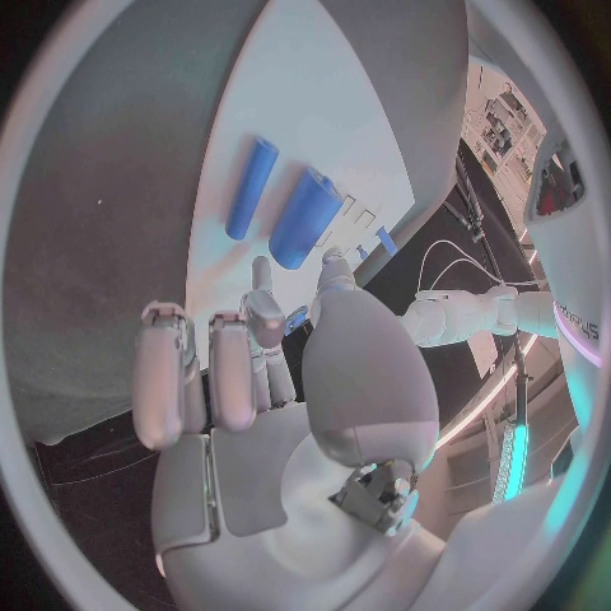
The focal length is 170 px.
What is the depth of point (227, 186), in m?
0.09
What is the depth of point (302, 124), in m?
0.08
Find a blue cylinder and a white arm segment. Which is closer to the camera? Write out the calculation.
Blue cylinder: pixel (315, 200), depth ≈ 10.0 cm
White arm segment: pixel (435, 317), depth ≈ 32.9 cm
Depths: 10.0 < 32.9
Closer: blue cylinder
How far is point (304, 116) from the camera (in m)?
0.07
